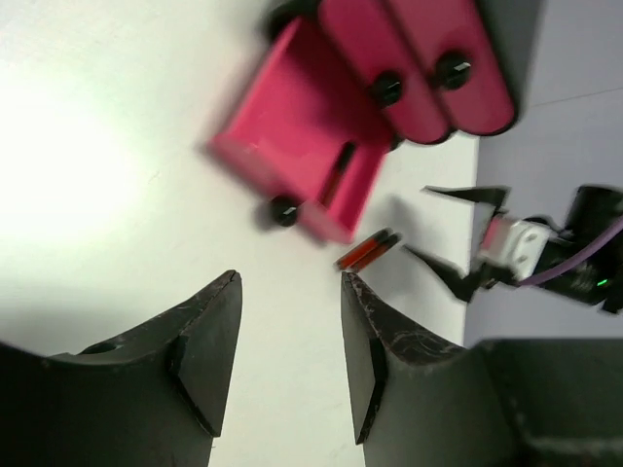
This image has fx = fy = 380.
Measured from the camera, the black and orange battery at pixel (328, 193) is 403 mm away.
